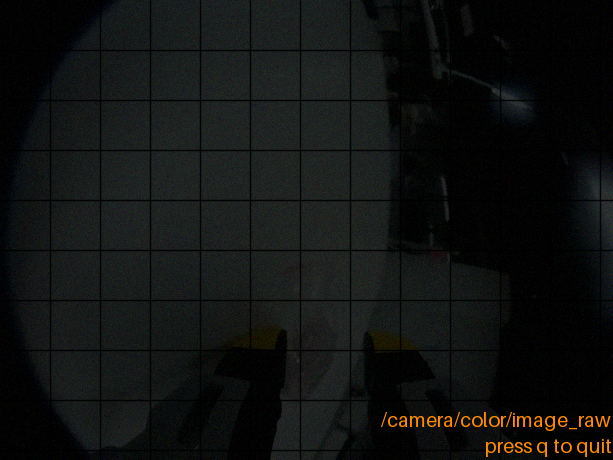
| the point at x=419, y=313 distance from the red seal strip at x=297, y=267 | 2.40 m |
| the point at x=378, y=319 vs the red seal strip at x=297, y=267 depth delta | 2.01 m |
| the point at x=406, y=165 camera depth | 2.14 m |
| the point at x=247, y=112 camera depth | 0.07 m |
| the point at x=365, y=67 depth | 0.22 m |
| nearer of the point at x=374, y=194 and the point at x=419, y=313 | the point at x=374, y=194 |
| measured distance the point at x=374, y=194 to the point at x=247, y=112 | 0.34 m |
